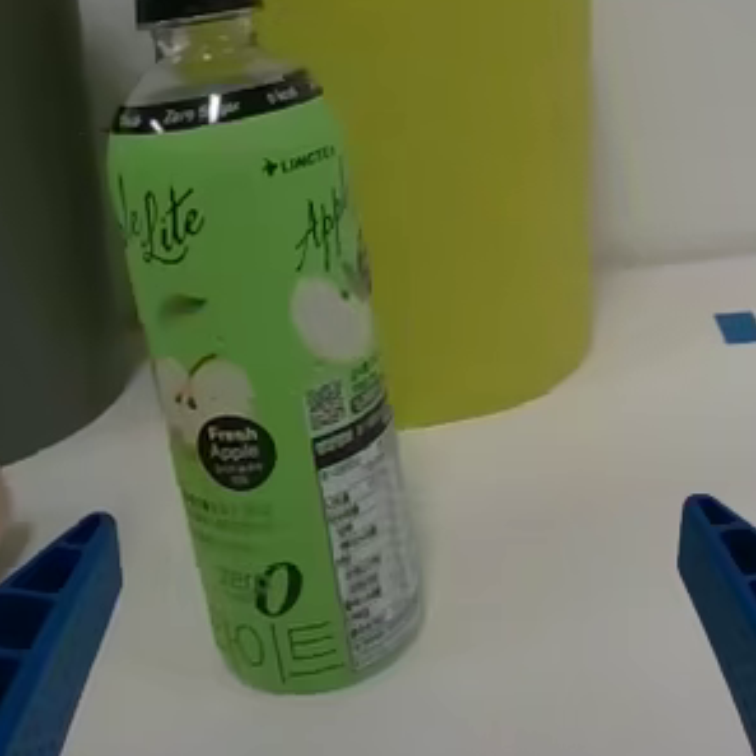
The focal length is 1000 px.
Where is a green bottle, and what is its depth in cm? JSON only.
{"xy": [245, 255], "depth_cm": 23.9}
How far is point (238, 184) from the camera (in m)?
0.234
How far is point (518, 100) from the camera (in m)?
0.391
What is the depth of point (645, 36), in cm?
54.0
